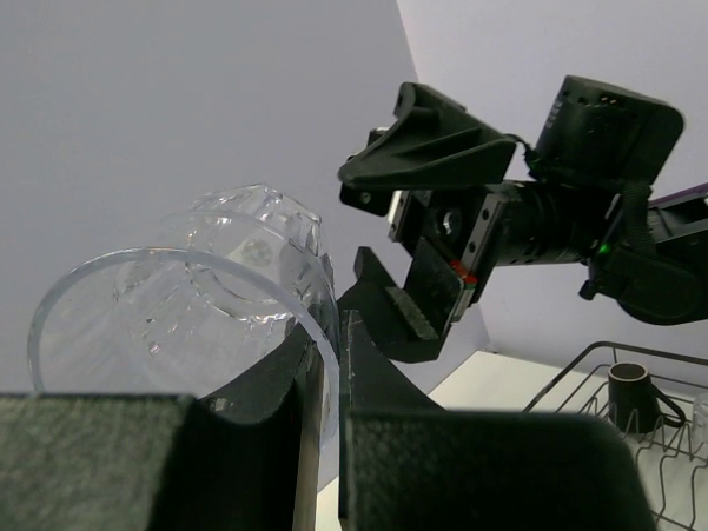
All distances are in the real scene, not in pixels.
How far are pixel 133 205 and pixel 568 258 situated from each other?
50.6 centimetres

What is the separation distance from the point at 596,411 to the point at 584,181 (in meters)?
0.591

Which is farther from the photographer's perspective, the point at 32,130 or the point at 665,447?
the point at 665,447

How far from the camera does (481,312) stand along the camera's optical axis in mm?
1016

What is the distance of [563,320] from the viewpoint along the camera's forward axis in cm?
86.9

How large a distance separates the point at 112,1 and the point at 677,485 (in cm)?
91.5

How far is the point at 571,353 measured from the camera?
886 millimetres

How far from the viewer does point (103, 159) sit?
0.553 metres

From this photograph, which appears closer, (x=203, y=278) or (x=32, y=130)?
(x=203, y=278)

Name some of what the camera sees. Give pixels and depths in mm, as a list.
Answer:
- dark mug [632, 392]: 630 mm

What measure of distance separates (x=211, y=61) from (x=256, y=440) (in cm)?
67.9

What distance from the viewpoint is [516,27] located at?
27.75 inches

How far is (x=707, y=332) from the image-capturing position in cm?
68.6

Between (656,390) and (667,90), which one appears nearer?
(667,90)

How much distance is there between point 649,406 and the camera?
2.068ft

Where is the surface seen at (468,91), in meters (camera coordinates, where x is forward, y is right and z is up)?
(0.811, 0.202, 0.308)

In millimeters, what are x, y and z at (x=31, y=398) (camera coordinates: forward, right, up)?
(35, -25, -10)

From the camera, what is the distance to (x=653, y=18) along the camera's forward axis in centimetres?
57.7
